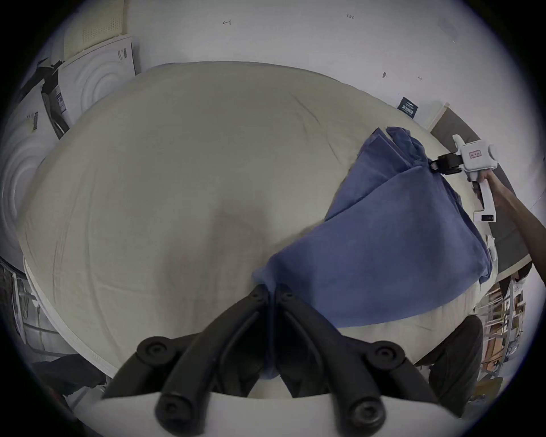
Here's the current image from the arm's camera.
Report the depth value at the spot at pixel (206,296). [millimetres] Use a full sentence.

The depth of the spot at pixel (206,296) is 111 mm.

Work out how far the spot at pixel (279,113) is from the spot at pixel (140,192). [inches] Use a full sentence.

The distance separating the spot at pixel (279,113) and the spot at pixel (140,192) is roughly 10 in.

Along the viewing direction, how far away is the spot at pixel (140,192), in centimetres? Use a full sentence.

Along the camera's viewing axis, the spot at pixel (140,192) is 14 cm out.

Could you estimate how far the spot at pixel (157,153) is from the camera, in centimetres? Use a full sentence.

The spot at pixel (157,153) appears at a camera distance of 16 cm.

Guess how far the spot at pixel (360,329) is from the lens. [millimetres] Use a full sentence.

In camera coordinates, the spot at pixel (360,329) has a depth of 140 mm.

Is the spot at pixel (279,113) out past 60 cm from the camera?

no

